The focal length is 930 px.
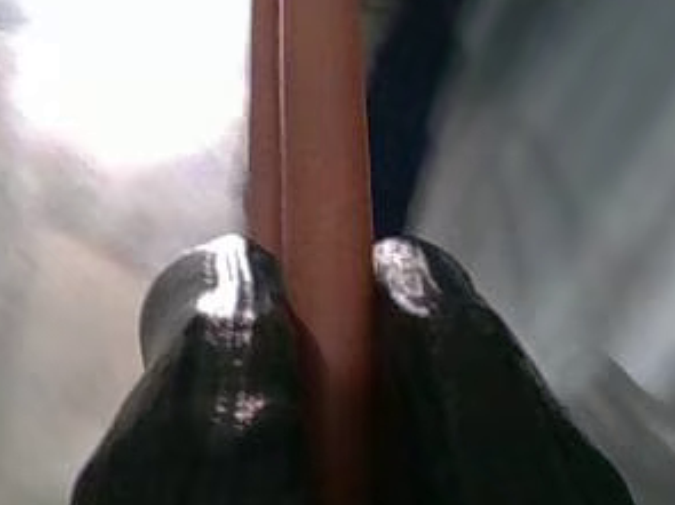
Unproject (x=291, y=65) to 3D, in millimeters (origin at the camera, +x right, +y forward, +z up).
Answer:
(-5, 105, 21)

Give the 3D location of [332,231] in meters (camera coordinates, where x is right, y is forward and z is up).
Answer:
(-0.001, 0.091, 0.002)

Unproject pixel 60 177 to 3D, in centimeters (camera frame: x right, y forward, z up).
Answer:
(-35.2, 114.5, 9.5)

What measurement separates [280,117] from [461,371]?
0.139 feet

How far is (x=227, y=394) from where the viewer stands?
6.7 cm

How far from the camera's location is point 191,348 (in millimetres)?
72

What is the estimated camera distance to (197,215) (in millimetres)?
1155

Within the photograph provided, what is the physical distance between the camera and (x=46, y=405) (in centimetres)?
88.6

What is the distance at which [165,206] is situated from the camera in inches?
45.47

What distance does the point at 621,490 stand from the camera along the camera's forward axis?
0.225 feet

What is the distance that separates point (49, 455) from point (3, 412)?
66 millimetres

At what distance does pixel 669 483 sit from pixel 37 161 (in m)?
0.82

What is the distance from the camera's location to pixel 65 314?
0.98m

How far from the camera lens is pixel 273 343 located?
0.07m

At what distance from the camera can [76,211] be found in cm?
110.5
